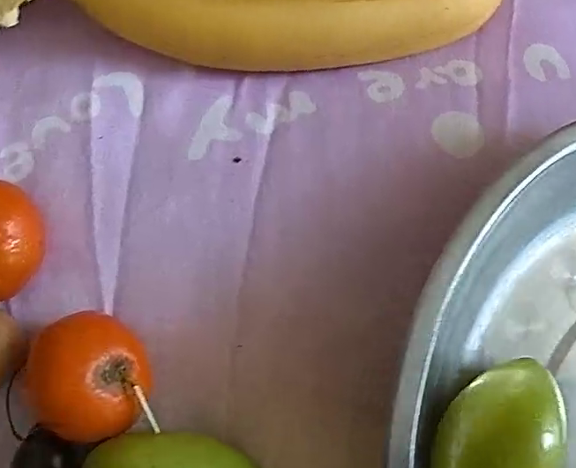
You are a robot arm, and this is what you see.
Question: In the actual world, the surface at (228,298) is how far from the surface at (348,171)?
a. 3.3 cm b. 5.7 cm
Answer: b

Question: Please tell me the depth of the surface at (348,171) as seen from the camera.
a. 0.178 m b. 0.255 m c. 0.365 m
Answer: a

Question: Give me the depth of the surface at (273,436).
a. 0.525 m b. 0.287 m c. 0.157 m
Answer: c

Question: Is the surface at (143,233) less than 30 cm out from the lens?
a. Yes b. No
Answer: a

